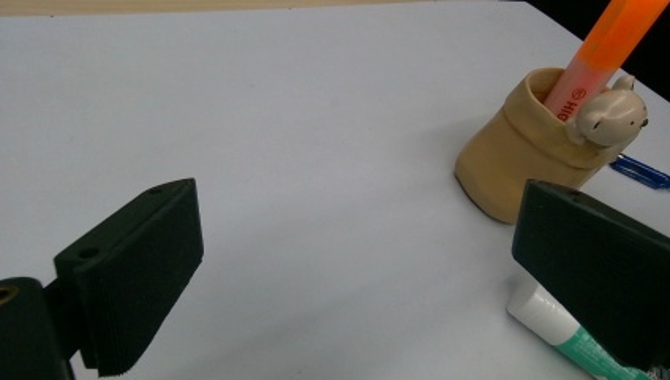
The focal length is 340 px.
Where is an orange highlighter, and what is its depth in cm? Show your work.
Location: (609, 48)
Edges: (586, 38), (620, 64)
Span in the image = √((620 - 586)² + (64 - 38)²) = 43 px
Physical span ≈ 2.4 cm
Depth = focal length · physical span / span in the image = 340 · 2.4 / 43 = 19.0 cm
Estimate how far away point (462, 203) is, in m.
0.236
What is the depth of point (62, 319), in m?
0.056
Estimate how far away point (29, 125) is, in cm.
19.4
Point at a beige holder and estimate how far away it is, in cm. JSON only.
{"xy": [523, 159], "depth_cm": 19.9}
